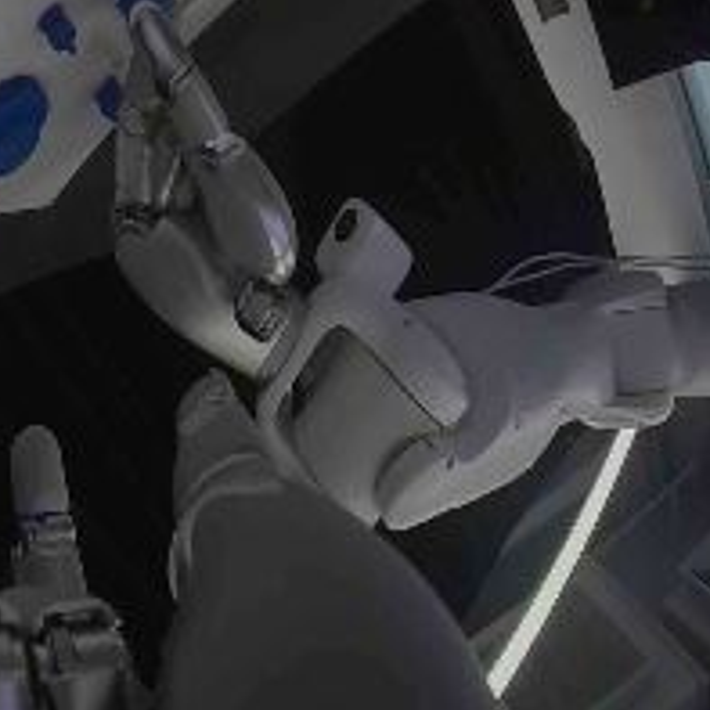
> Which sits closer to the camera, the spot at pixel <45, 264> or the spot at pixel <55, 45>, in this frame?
The spot at pixel <55, 45>
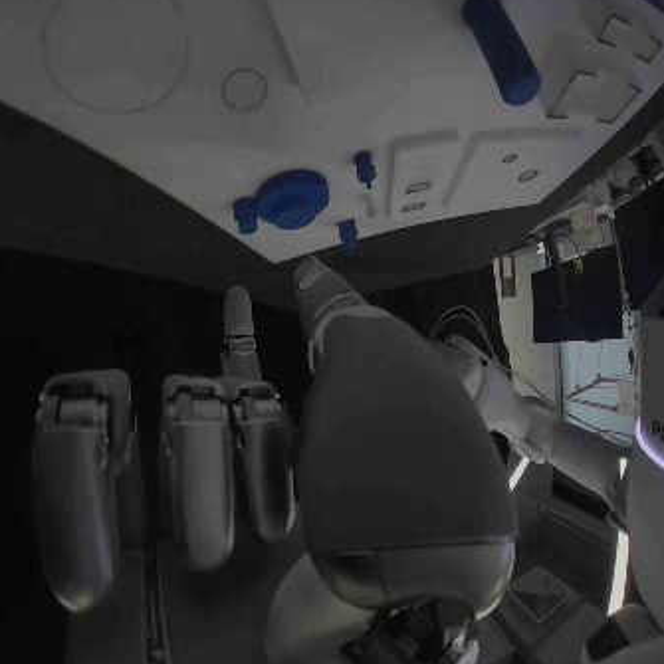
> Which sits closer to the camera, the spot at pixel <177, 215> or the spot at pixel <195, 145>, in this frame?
The spot at pixel <195, 145>
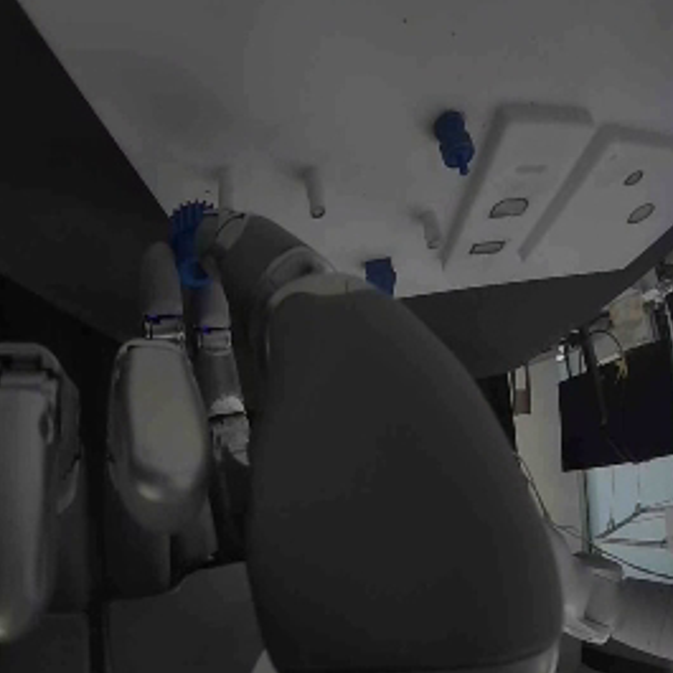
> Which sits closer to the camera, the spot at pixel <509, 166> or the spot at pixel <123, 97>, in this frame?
The spot at pixel <123, 97>
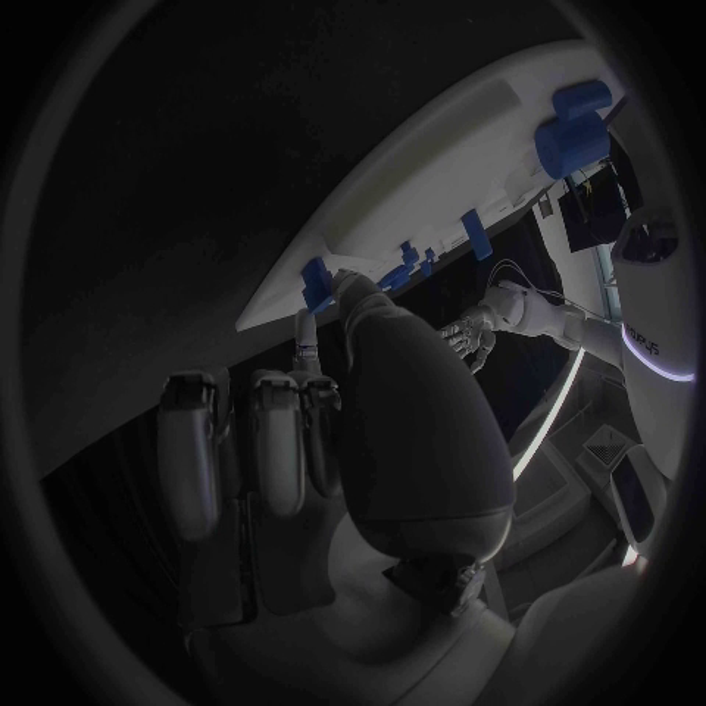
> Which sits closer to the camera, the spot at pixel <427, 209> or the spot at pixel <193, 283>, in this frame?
The spot at pixel <193, 283>
